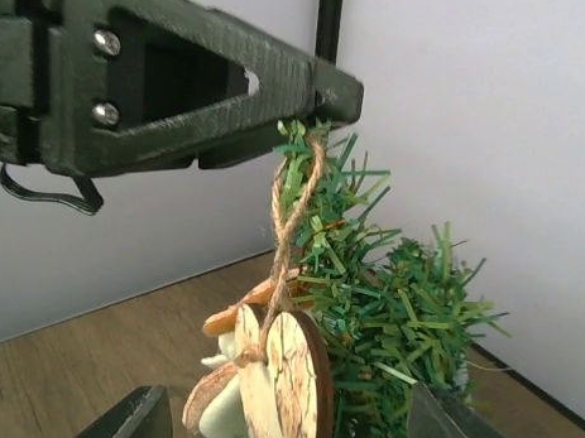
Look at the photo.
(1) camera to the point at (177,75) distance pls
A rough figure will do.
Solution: ~192 mm.
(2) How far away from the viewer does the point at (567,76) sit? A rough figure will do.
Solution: ~594 mm.
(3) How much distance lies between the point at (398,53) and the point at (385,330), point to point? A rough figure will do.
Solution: ~717 mm.
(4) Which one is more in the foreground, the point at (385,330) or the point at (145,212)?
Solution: The point at (385,330).
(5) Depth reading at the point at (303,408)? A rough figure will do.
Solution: ~128 mm.
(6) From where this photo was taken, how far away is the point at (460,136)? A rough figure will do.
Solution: ~731 mm.
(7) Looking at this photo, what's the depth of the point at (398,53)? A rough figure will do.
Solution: ~789 mm.
